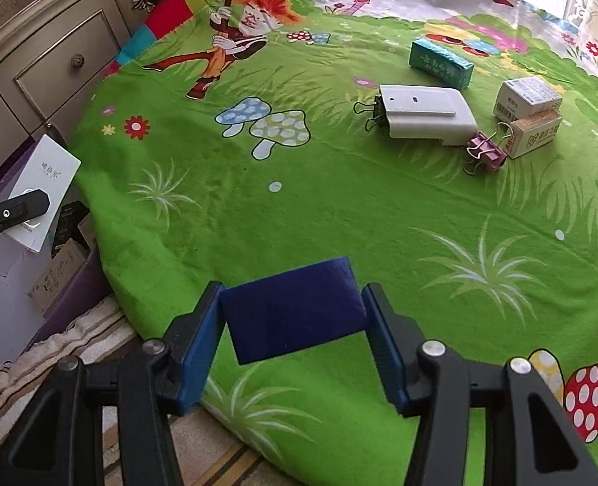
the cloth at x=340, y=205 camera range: 0.216 m
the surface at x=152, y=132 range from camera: 0.278 m
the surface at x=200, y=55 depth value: 0.342 m
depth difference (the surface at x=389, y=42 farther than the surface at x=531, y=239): 0.145 m
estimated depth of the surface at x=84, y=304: 0.217 m
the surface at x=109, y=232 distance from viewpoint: 0.202 m
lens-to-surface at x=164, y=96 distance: 0.302 m
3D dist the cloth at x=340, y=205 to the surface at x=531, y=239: 0.149 m
